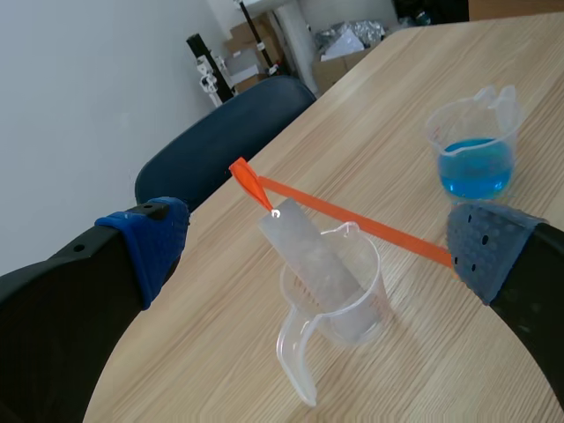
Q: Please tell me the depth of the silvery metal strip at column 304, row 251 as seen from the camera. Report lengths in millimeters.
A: 322 mm
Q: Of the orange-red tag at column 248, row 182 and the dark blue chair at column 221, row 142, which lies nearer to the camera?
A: the orange-red tag
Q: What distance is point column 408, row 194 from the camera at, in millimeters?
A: 447 mm
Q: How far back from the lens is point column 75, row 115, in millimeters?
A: 1208 mm
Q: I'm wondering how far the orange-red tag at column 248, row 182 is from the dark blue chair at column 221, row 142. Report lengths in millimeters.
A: 435 mm
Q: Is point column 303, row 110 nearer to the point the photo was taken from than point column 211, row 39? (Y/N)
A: Y
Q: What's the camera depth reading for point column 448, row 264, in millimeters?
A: 357 mm
